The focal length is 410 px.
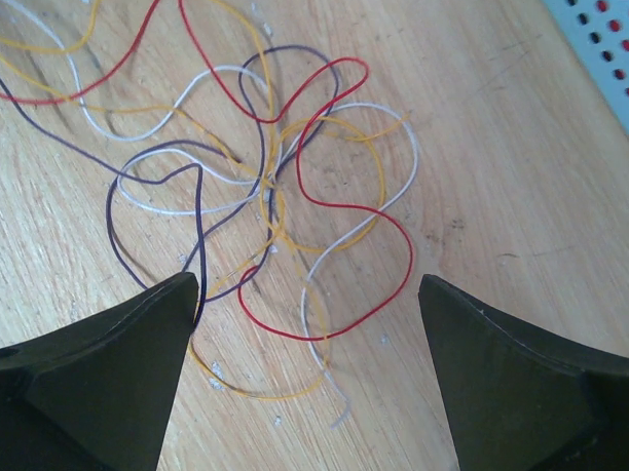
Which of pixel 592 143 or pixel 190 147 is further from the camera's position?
pixel 592 143

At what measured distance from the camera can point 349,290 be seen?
260 mm

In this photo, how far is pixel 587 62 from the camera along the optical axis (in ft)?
0.913

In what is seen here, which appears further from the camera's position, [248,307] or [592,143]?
[592,143]

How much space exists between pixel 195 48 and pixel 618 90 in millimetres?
284

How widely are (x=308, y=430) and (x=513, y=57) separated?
0.950ft

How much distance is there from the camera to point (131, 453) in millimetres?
99

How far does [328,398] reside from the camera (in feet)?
0.837

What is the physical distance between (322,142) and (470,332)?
184 millimetres

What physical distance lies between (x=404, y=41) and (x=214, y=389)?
258 mm

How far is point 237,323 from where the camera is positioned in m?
0.249

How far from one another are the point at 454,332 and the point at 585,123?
259 mm

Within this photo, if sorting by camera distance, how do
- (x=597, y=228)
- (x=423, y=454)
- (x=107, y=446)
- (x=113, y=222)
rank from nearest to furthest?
(x=107, y=446), (x=113, y=222), (x=423, y=454), (x=597, y=228)

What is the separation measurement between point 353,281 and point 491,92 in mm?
164

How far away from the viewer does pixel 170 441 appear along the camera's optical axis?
0.241m

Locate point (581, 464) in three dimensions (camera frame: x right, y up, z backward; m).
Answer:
(0.042, -0.036, -0.062)

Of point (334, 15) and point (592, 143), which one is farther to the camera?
point (592, 143)

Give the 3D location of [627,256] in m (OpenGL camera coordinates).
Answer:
(0.229, -0.015, -0.289)

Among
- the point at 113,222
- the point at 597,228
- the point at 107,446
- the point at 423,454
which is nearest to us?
the point at 107,446

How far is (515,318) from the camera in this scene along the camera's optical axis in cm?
9.9

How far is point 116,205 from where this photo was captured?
0.793ft

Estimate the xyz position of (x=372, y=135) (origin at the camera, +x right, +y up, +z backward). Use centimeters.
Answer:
(3.8, 6.6, -26.6)

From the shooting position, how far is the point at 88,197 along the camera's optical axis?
240 millimetres
